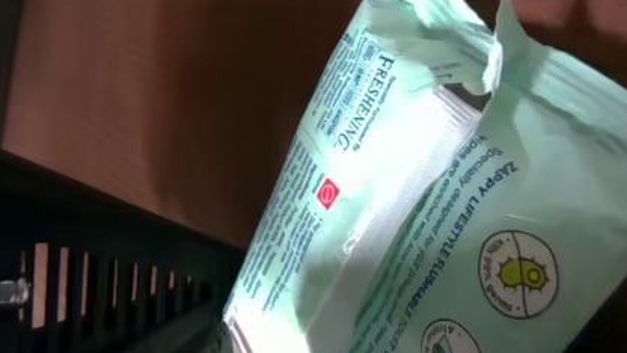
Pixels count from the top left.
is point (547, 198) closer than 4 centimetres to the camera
nope
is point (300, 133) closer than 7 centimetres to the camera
nope
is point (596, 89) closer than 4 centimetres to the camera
nope
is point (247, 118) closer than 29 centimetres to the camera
yep
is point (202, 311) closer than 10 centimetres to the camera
nope
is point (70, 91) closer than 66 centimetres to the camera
yep
